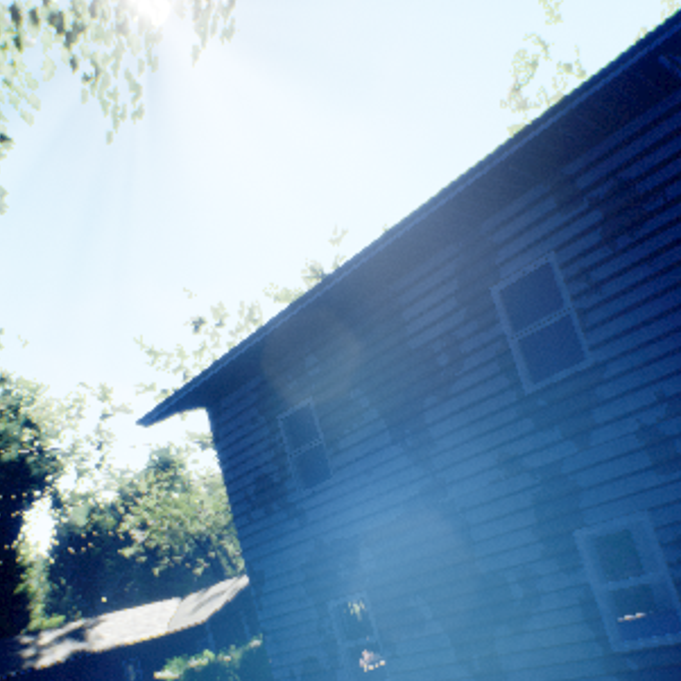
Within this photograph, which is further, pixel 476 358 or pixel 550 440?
pixel 476 358

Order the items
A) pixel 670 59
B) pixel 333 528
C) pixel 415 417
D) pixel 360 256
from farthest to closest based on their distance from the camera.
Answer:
pixel 333 528, pixel 415 417, pixel 360 256, pixel 670 59

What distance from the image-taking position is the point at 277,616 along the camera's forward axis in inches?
518

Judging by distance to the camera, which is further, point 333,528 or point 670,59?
point 333,528

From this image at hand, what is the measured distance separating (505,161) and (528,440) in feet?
11.7

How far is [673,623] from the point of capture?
15.3 meters

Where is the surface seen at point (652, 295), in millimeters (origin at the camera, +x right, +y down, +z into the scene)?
(3696, -472, 8667)

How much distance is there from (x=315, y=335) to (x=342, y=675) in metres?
5.94

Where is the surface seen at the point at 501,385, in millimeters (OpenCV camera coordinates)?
(2241, 690, 10045)

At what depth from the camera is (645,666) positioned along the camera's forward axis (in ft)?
27.1

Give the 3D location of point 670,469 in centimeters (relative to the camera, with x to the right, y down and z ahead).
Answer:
(390, 156, 831)

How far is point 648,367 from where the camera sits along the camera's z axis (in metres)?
8.62

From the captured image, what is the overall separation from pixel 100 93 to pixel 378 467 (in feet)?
24.2

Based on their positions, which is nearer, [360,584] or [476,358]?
[476,358]

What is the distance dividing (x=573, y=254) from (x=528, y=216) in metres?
0.89

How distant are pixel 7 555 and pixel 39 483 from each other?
369 inches

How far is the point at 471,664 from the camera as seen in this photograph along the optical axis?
1003 centimetres

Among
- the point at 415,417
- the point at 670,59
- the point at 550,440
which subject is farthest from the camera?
the point at 415,417

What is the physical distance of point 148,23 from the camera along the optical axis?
13.1 m

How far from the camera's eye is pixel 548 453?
944cm

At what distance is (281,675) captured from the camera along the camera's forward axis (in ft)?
42.6

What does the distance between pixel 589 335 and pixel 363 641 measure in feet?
20.7

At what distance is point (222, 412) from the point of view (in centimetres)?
1462
